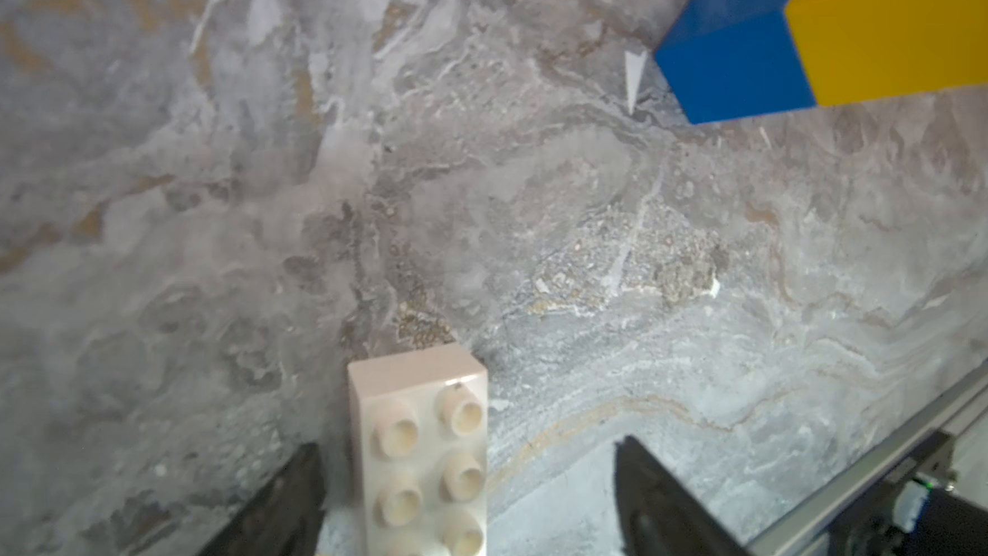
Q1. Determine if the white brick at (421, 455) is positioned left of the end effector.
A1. yes

